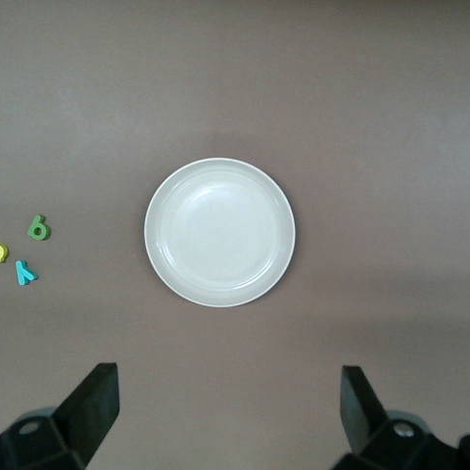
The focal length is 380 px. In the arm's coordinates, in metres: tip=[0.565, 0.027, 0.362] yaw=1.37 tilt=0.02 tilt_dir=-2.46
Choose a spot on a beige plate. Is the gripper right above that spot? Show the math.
Beige plate: pixel (218, 232)
Spot straight below the gripper: (251, 253)
Error right in the image ~ -0.045 m
Error up in the image ~ 0.030 m
Image right, in the arm's axes = (cos(yaw), sin(yaw)) = (cos(1.37), sin(1.37)) = (0.199, 0.980)
Image up, in the arm's axes = (-sin(yaw), cos(yaw)) = (-0.980, 0.199)
Move = error right * image right + error up * image up = -0.045 * (0.199, 0.980) + 0.030 * (-0.980, 0.199) = (-0.038, -0.038) m
Target = tip + move = (0.565, 0.027) + (-0.038, -0.038) = (0.527, -0.011) m
Distance to move = sqrt((-0.038)**2 + (-0.038)**2) = 0.054 m
Lined up (within 0.02 m)? 0.054 >= 0.02, so no
